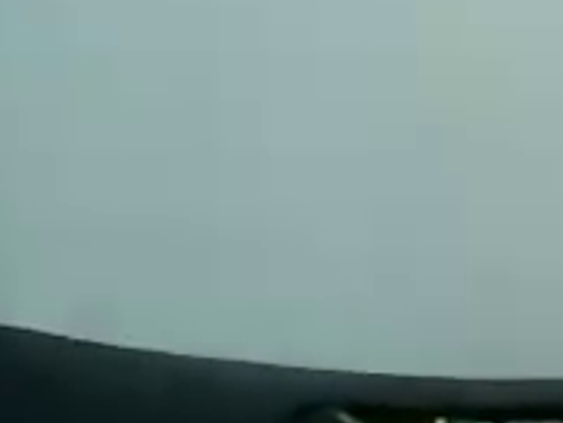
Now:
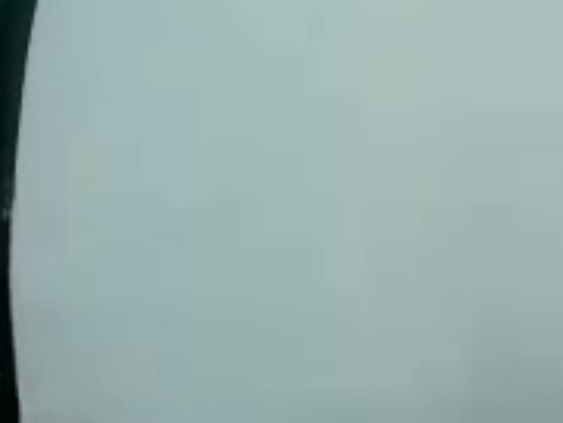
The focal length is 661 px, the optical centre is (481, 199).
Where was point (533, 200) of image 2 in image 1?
[435, 130]
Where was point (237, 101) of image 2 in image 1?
out of view
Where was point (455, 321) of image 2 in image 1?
[337, 240]
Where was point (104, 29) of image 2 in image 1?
out of view
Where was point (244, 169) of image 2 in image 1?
[146, 49]
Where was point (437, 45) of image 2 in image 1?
out of view
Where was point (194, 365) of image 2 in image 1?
[63, 250]
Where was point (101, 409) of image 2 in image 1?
out of view
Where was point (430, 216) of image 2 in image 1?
[329, 128]
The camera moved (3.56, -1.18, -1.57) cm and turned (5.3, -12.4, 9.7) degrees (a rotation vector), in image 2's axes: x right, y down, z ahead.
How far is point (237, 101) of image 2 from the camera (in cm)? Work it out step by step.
In image 1: out of view, so can't triangulate
Depth ≈ 65.7 cm
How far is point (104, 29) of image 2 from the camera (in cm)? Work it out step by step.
In image 1: out of view, so can't triangulate
Depth ≈ 66.6 cm
